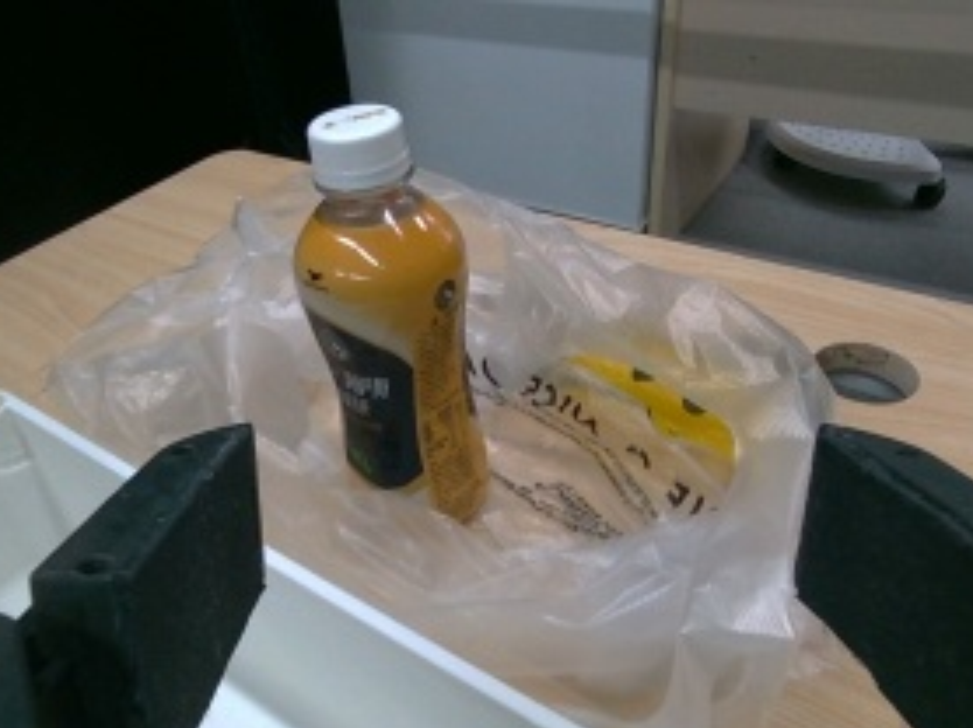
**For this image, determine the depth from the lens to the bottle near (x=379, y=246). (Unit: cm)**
23.9

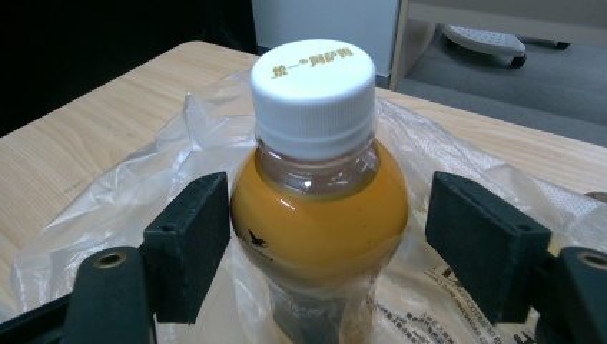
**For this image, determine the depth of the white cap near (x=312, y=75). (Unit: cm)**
6.9

